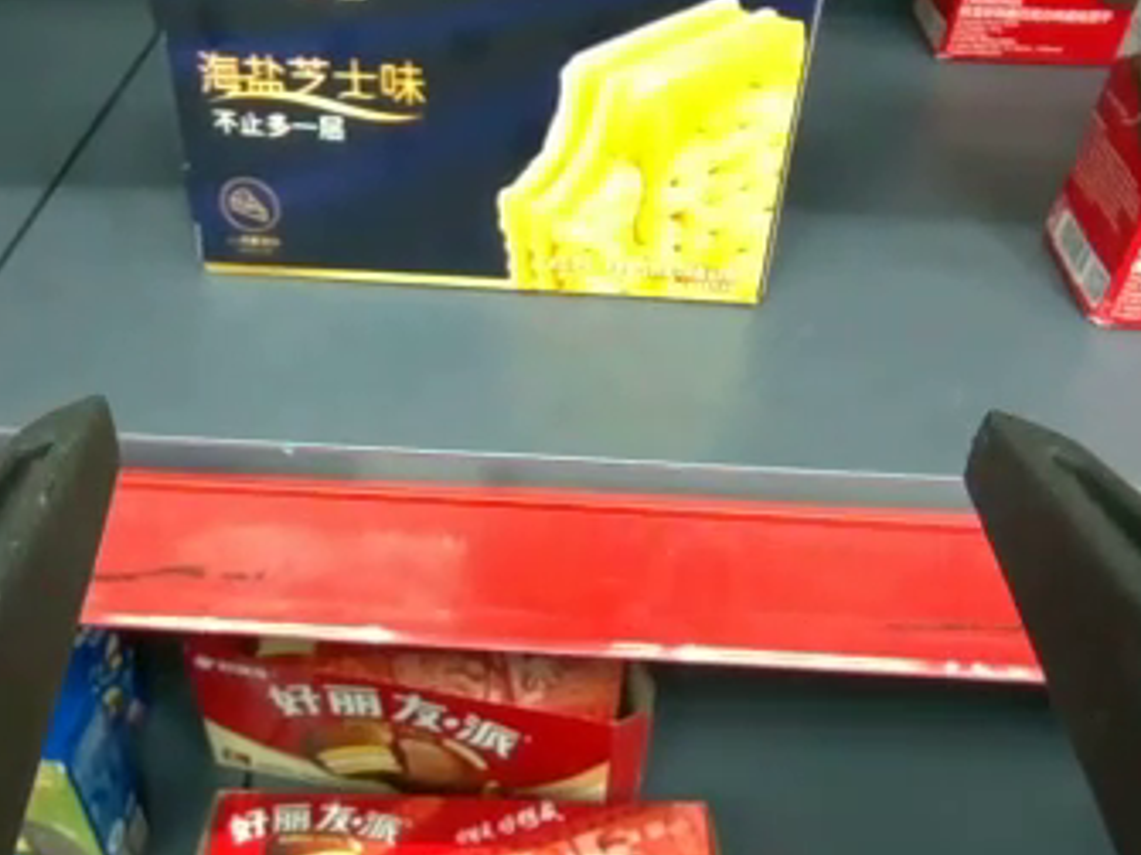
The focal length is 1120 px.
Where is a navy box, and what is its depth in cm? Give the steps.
Pixel: (488, 42)
Edge pixels: (172, 74), (802, 84)
Apparent span = sqrt((802 - 172)^2 + (84 - 74)^2) = 630 px
Real span: about 15.9 cm
Depth = focal length * real span / apparent span = 1120 * 15.9 / 630 = 28.3 cm
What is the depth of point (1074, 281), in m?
0.33
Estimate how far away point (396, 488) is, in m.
0.27
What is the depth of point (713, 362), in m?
0.30
